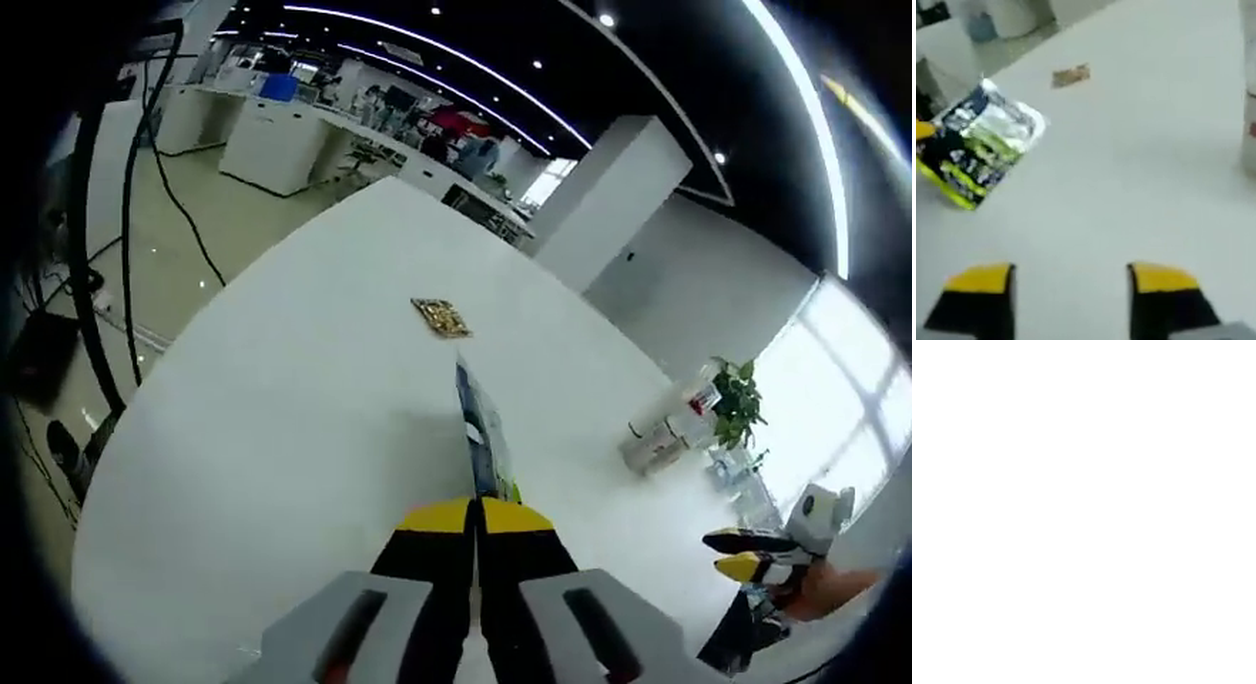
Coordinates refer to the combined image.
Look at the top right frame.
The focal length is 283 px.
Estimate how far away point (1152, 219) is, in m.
0.221
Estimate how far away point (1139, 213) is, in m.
0.229
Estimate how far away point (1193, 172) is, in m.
0.247
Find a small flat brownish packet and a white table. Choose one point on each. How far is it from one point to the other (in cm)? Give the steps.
Small flat brownish packet: pixel (1071, 74), depth ≈ 47.9 cm
White table: pixel (1178, 211), depth ≈ 22.0 cm
Offset across the image ≈ 19.3 cm
Depth offset = 47.9 − 22.0 = 25.9 cm
Total distance = √(offset across the image² + depth offset²) = √(19.3² + 25.9²) = 32.3 cm
